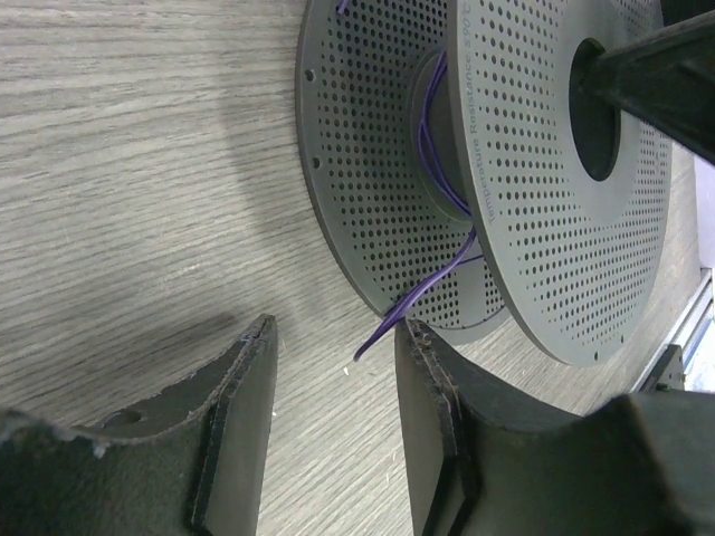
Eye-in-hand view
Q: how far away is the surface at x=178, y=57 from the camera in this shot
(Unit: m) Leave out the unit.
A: 0.14
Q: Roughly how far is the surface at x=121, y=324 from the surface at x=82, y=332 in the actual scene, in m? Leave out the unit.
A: 0.01
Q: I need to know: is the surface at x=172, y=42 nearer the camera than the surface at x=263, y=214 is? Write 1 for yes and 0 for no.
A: 1
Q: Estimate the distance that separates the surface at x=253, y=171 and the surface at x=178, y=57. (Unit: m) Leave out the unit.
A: 0.04
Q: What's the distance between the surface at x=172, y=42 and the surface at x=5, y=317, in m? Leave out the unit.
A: 0.09
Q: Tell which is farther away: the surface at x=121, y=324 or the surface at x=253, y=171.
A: surface at x=253, y=171
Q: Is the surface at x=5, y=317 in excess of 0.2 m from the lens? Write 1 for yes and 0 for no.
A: 0
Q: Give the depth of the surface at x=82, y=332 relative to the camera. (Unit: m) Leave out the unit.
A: 0.12
